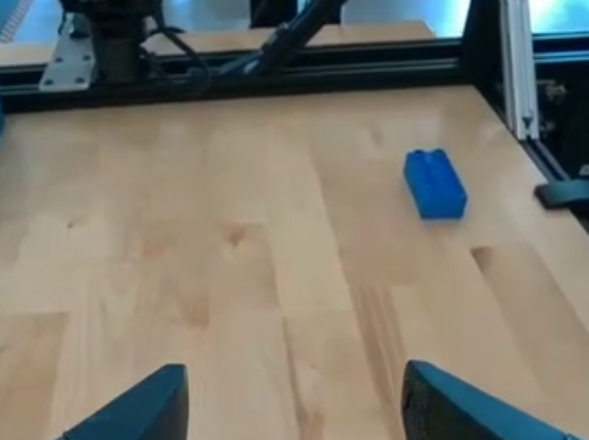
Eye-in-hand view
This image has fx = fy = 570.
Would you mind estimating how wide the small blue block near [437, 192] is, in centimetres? roughly 3.6 centimetres
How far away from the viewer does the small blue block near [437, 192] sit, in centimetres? roughly 42.0 centimetres
